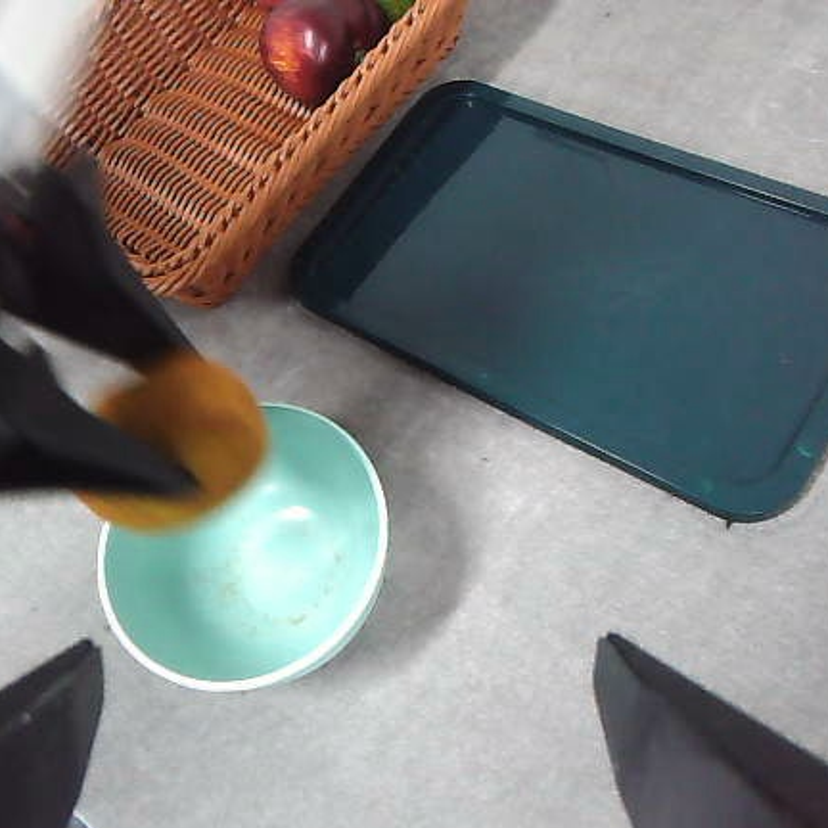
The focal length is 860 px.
Rotating the image by a full turn, which half holds the golden oval fruit, left or right?
1: right
2: left
2

Suppose the image were accidentally flipped left-to-right. On which side of centre would the golden oval fruit then be, left or right?
1: left
2: right
2

